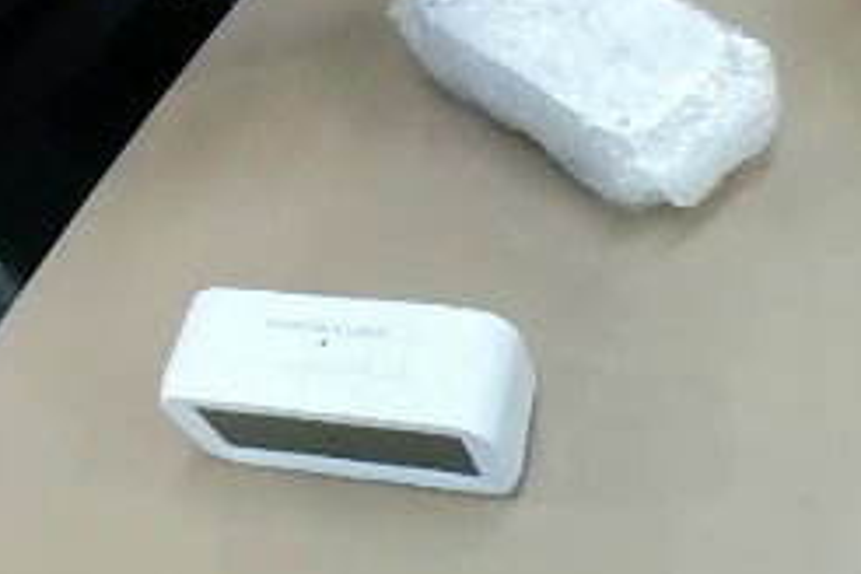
| longest side of the unwrapped clock @ x=344, y=383 | 13.8 cm |
| d(the bubble-wrapped clock @ x=582, y=50, the unwrapped clock @ x=344, y=383) | 17.6 cm |
| the bubble-wrapped clock @ x=582, y=50 depth | 50.9 cm |
| the unwrapped clock @ x=344, y=383 depth from viewpoint | 45.0 cm |
